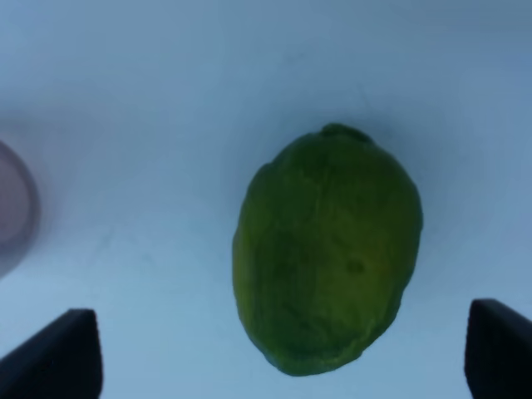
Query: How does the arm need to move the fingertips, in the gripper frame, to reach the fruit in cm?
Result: 1.2 centimeters right, 1.3 centimeters up and 2.1 centimeters forward
